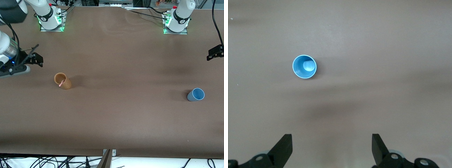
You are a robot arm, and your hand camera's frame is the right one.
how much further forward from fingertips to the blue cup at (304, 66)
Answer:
39.0 cm
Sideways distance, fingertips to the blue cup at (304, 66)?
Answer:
left by 13.7 cm
